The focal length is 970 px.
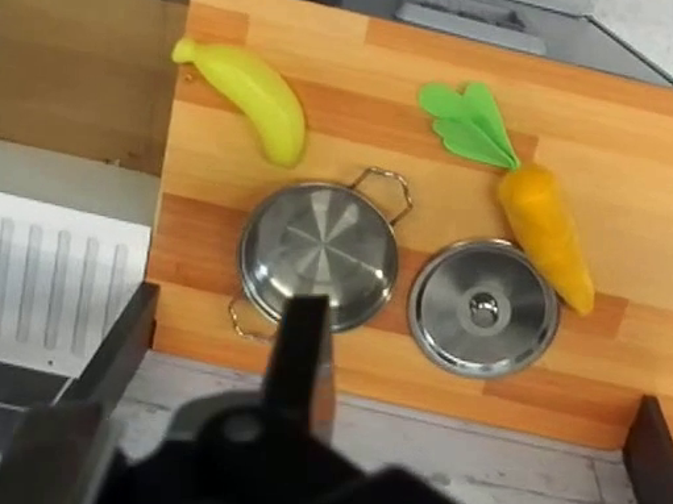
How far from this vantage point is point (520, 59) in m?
0.56

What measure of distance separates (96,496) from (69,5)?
626 millimetres

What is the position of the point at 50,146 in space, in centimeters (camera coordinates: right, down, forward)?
(-20.7, -7.7, 72.9)

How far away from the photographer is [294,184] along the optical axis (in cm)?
59.9

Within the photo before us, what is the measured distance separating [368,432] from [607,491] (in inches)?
6.05

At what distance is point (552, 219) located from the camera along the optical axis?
550 mm

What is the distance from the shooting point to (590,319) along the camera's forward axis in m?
0.61

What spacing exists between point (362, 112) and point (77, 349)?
0.827 ft

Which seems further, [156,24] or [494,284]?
[156,24]

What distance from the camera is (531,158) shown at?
58.3 centimetres

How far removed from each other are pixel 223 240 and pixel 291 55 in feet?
0.42

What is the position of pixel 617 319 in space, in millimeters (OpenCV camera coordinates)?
(181, 43, 608)

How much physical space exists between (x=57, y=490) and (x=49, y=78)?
646 millimetres

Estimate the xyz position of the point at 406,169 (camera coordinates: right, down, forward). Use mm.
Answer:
(44, -52, 596)

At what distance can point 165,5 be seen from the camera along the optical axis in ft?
2.19

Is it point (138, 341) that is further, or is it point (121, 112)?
point (121, 112)

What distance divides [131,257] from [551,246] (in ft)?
0.89

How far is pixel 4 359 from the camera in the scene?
673mm

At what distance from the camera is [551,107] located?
0.57 m

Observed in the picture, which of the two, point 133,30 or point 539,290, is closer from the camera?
point 539,290

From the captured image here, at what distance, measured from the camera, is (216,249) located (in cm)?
62.9
